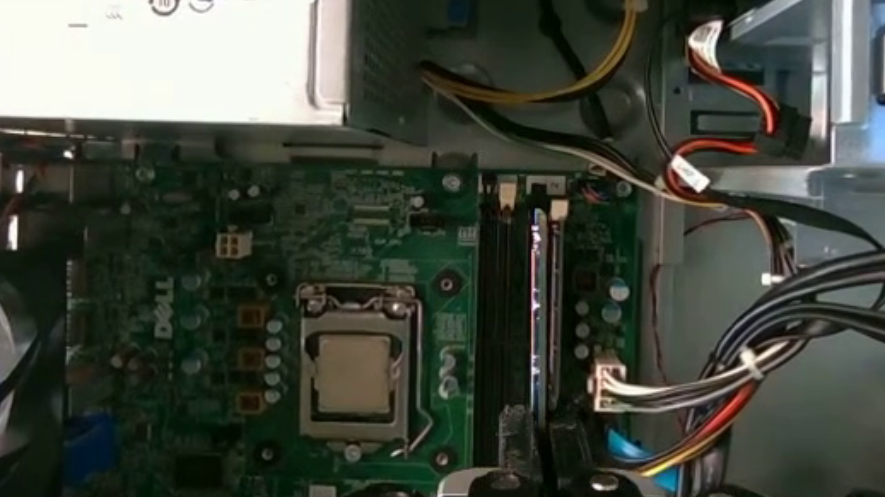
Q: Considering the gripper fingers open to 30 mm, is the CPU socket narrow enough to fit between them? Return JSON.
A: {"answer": false}
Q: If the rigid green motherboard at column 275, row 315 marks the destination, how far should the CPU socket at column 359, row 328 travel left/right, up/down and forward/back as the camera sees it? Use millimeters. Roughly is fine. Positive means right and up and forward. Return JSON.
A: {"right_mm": -36, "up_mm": 5, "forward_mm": 4}
